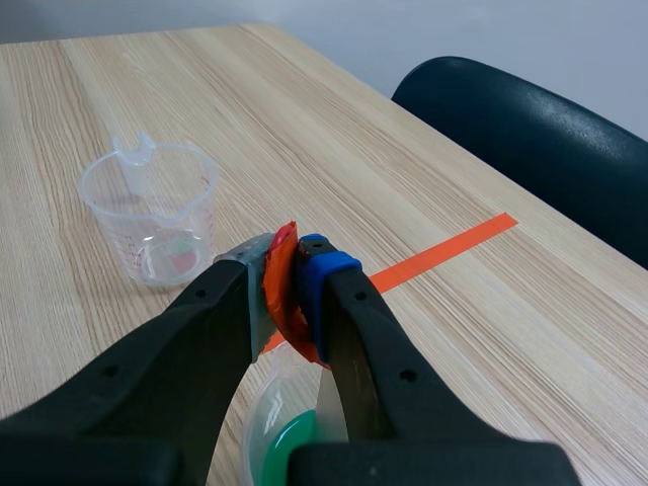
Question: What's the z-distance of pixel x=50, y=47 from the camera?
Answer: Approx. 61.5 centimetres

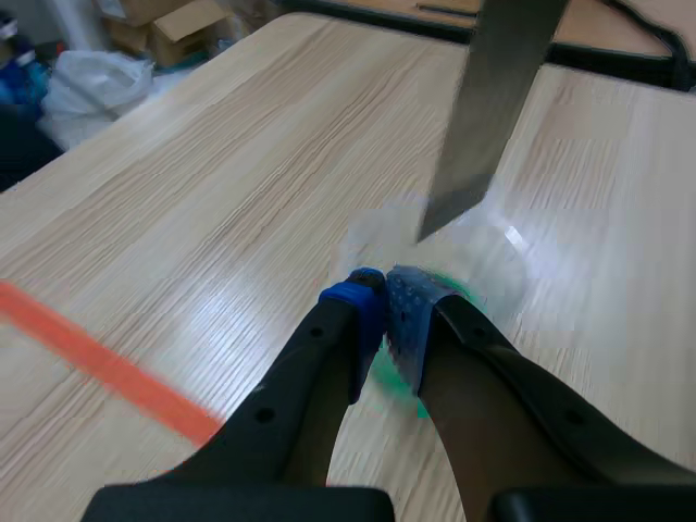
Question: What's the z-distance of pixel x=468, y=198 from the camera?
Answer: Approx. 18.0 centimetres

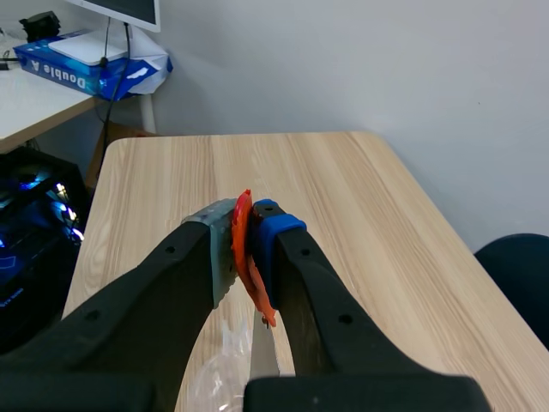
Question: What's the z-distance of pixel x=130, y=220 from the camera?
Answer: Approx. 52.3 centimetres

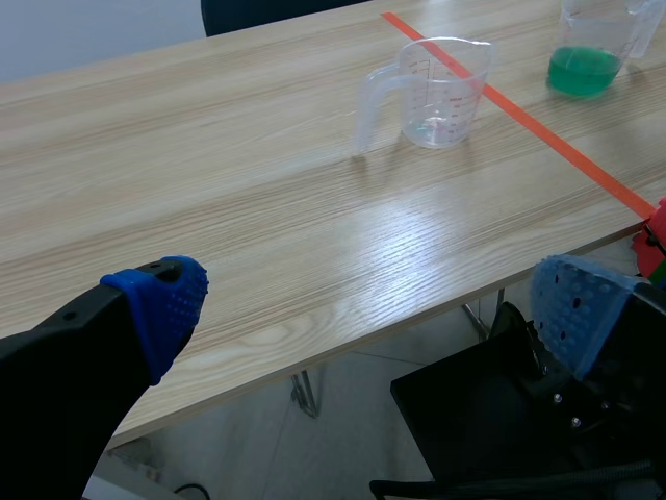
Question: What's the z-distance of pixel x=290, y=349 from the camera?
Answer: Approx. 30.5 centimetres

